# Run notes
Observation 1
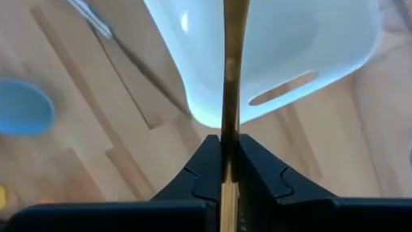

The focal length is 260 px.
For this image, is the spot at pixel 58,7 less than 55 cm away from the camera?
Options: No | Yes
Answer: Yes
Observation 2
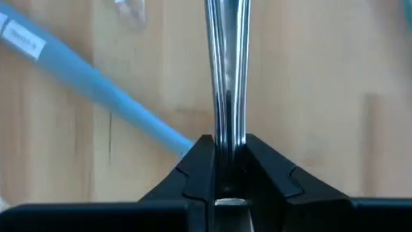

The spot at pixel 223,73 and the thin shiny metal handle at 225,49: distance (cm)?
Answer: 0.9 cm.
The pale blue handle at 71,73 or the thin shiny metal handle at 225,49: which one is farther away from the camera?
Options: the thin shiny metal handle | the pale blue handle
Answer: the pale blue handle
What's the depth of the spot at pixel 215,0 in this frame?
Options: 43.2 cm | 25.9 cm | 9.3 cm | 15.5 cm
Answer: 9.3 cm
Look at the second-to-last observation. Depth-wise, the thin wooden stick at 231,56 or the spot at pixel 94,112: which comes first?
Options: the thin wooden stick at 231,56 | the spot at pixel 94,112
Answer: the thin wooden stick at 231,56
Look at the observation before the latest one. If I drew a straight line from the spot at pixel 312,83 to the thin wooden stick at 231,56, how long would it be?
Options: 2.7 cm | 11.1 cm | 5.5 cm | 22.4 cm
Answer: 11.1 cm
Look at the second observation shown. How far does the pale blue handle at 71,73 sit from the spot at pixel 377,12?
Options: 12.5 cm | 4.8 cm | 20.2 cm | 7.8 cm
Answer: 20.2 cm
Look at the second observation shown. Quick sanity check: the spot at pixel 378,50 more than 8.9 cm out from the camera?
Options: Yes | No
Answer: Yes
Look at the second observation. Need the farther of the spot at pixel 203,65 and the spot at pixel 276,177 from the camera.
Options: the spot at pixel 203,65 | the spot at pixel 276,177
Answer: the spot at pixel 203,65
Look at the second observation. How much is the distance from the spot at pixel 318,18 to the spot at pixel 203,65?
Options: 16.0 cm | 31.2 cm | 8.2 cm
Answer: 8.2 cm
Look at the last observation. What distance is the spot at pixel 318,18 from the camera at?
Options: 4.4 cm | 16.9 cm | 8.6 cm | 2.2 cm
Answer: 16.9 cm
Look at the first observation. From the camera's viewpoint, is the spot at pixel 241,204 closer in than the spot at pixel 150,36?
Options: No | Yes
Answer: Yes
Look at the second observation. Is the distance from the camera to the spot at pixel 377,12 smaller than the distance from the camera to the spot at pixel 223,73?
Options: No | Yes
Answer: No
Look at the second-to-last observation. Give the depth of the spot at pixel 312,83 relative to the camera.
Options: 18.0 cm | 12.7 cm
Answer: 18.0 cm
